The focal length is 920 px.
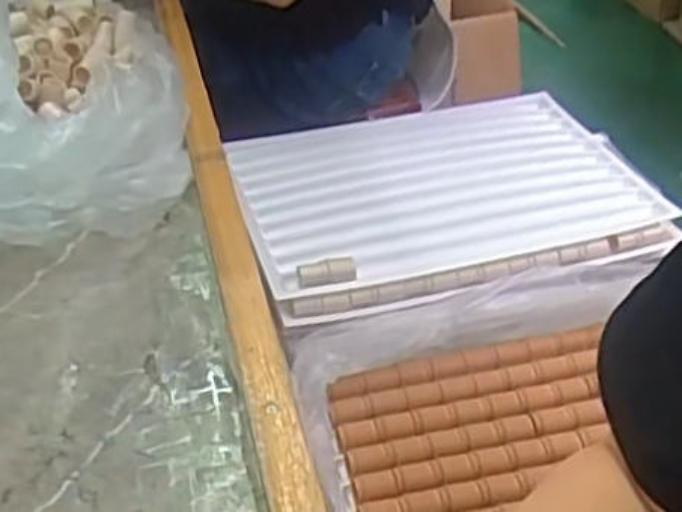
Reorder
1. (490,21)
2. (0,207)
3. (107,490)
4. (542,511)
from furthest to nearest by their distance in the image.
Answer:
1. (490,21)
2. (0,207)
3. (107,490)
4. (542,511)

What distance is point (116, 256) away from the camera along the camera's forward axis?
0.704 meters

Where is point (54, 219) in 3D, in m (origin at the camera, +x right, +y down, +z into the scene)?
(-0.204, -0.026, 0.652)

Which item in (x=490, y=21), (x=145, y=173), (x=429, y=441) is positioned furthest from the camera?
(x=490, y=21)

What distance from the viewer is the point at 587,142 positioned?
115.2 cm

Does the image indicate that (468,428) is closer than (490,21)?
Yes

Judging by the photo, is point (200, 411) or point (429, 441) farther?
point (429, 441)

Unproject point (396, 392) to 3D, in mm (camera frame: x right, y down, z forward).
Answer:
(52, 128, 865)

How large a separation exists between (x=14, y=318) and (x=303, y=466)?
267mm

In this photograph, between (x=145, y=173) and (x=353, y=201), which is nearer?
(x=145, y=173)

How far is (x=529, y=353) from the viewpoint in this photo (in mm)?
909

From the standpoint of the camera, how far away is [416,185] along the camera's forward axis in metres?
1.055

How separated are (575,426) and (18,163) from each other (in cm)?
51.9

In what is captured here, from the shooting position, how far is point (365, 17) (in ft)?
3.959

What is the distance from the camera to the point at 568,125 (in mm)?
1176

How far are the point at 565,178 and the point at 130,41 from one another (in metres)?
0.515

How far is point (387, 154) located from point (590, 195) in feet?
0.793

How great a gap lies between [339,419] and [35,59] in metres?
0.448

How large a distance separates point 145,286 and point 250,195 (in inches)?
15.47

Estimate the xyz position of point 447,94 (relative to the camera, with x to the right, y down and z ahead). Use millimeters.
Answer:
(169, -257, 1456)

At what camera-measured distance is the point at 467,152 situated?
3.594 feet

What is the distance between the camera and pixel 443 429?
0.824m

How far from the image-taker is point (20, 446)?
543 millimetres
